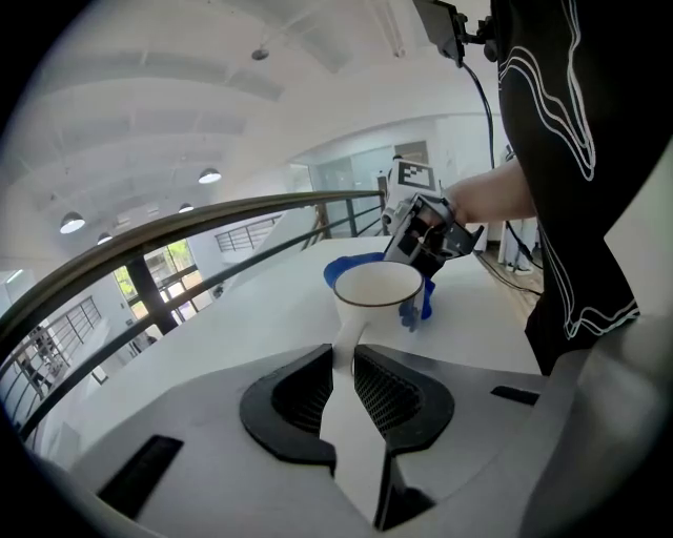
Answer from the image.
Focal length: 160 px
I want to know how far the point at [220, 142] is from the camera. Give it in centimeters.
286.0
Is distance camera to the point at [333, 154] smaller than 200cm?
Nope.
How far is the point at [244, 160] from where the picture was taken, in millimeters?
3371
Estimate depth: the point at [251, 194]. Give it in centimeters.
391.2
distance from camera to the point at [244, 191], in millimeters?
3922
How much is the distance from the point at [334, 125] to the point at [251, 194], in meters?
2.894
